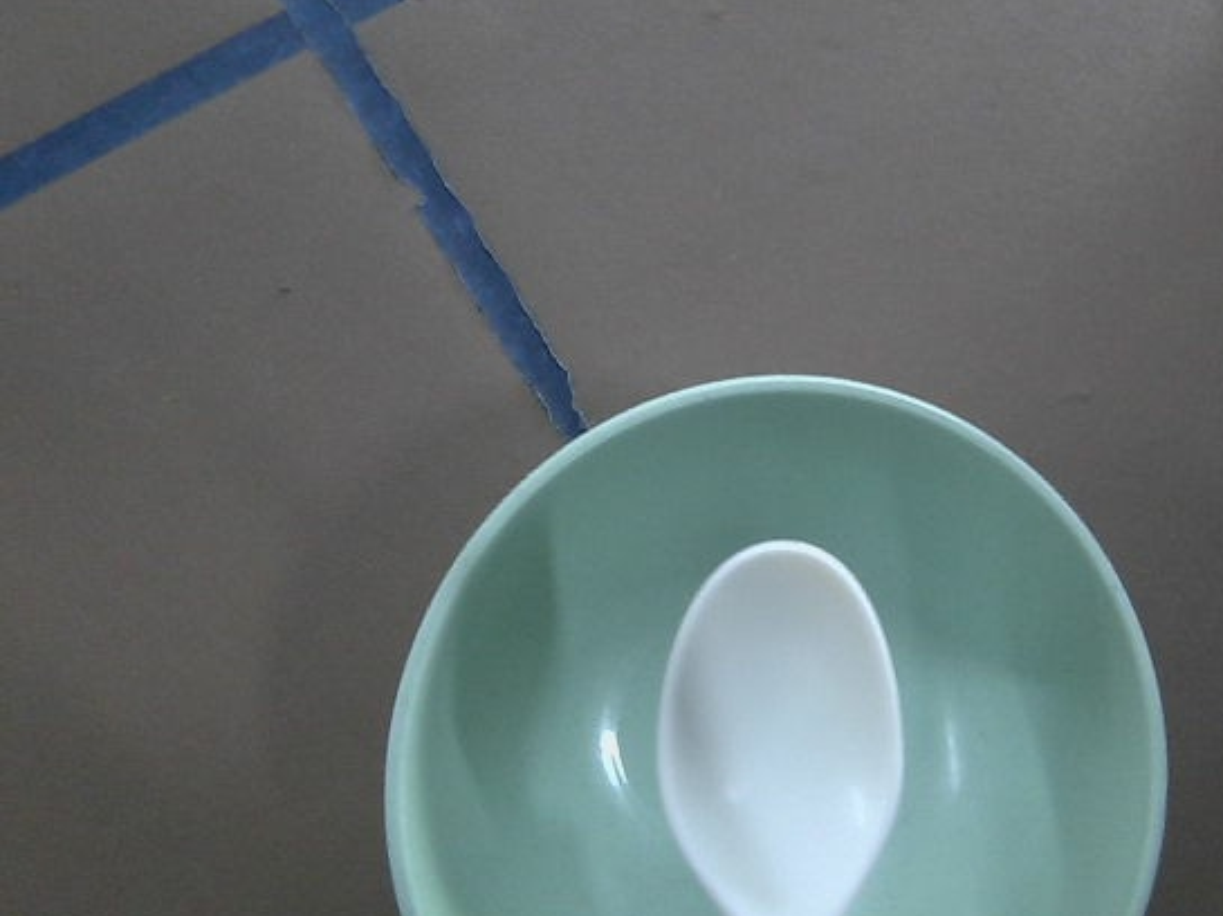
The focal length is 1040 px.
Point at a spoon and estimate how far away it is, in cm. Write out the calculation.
Position in the image: (779, 726)
Edges: (660, 780), (900, 780)
Size in the image = 900 - 660 = 240 px
Physical size ≈ 3.5 cm
Depth = focal length × physical size / size in the image = 1040 × 3.5 / 240 = 15.2 cm
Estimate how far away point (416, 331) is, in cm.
23.0
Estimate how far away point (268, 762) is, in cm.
21.8
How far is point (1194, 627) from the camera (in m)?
0.252
